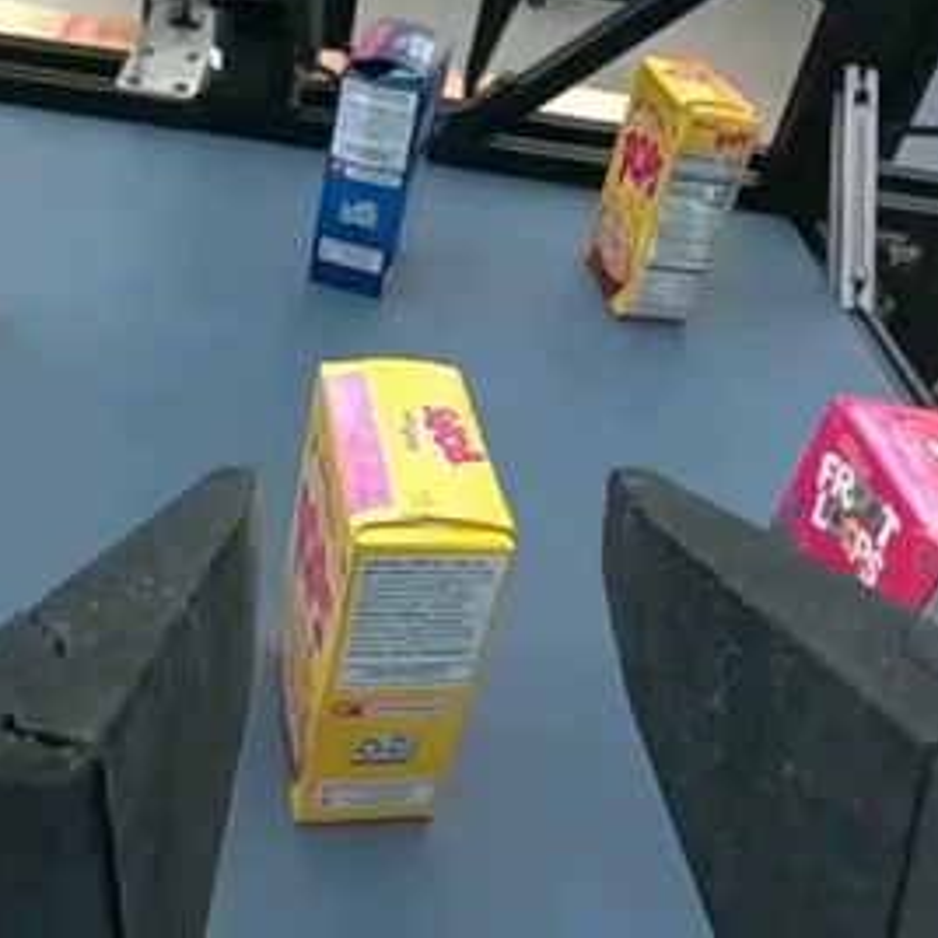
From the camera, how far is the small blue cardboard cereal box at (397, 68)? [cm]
53.1 cm or so.
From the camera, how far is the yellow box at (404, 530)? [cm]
27.7 cm or so.
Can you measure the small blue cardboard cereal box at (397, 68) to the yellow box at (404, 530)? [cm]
It comes to 30.6 cm.
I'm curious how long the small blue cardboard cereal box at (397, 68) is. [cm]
It comes to about 13.7 cm.
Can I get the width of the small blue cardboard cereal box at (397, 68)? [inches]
My estimate is 1.7 in.
